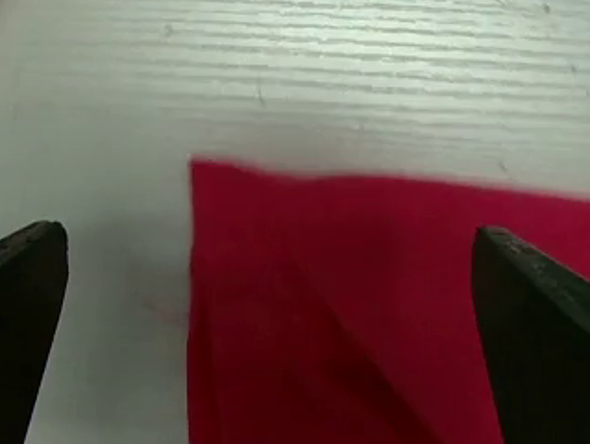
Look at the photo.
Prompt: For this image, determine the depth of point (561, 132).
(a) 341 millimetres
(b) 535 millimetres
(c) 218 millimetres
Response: (c) 218 millimetres

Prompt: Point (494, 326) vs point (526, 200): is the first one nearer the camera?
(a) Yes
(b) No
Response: (a) Yes

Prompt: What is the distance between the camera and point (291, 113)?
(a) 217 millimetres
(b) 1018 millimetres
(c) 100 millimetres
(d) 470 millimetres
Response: (a) 217 millimetres

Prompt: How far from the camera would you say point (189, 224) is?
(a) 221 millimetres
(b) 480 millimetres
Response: (a) 221 millimetres

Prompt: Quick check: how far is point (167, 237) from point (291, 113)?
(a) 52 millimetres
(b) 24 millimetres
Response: (a) 52 millimetres

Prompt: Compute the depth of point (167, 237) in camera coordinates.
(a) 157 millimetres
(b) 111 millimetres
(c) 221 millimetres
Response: (c) 221 millimetres

